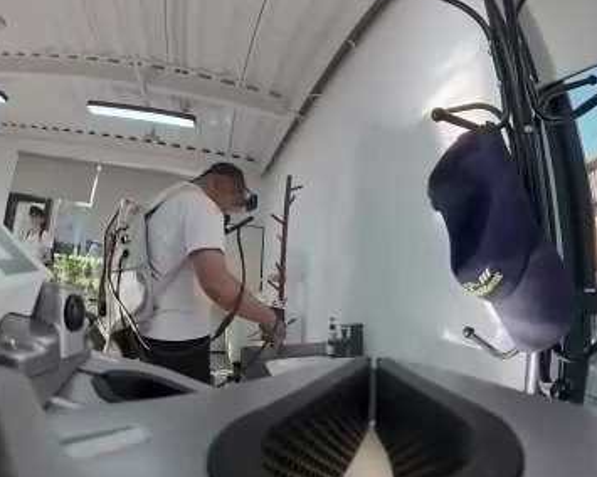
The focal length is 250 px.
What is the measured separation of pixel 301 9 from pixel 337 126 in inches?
35.20

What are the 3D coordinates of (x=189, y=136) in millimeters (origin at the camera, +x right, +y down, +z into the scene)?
(-1608, -1421, 3555)

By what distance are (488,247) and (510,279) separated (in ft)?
0.14

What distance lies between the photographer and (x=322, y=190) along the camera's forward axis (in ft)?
5.58

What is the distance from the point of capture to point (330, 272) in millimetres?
1414

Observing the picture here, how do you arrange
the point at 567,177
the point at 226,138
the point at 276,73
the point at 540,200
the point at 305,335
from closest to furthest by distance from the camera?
the point at 540,200, the point at 567,177, the point at 305,335, the point at 276,73, the point at 226,138

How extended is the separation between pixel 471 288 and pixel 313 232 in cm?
151.0

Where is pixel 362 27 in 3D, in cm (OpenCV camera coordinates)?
(34.2, -142.9, 138.4)

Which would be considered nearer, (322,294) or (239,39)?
(322,294)

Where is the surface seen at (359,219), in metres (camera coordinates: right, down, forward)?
(0.282, -0.092, 1.171)

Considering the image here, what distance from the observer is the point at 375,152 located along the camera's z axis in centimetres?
109.7

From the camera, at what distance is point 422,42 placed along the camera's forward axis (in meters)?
0.83

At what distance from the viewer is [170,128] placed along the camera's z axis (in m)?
3.32

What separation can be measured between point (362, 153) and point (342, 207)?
309 mm

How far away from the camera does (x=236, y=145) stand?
3684mm

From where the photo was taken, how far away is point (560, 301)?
16.2 centimetres

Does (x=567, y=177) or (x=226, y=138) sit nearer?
(x=567, y=177)

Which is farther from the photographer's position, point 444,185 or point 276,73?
point 276,73

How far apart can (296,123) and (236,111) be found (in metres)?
0.76

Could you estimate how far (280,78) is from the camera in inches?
86.62

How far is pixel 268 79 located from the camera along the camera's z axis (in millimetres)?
2251

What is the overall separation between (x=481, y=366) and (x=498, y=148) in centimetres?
54.7

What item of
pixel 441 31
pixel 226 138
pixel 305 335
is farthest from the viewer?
pixel 226 138
